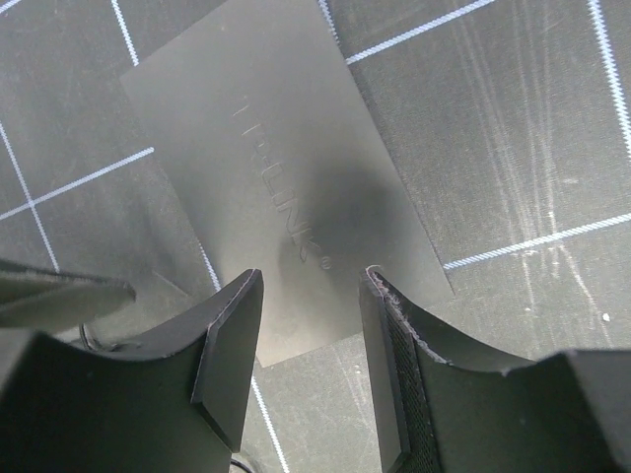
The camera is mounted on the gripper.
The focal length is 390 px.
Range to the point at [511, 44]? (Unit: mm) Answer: 166 mm
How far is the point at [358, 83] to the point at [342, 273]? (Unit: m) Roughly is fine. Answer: 0.09 m
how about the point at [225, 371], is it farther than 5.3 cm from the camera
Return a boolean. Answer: true
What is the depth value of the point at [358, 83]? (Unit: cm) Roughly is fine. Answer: 18 cm
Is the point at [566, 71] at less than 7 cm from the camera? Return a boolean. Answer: false
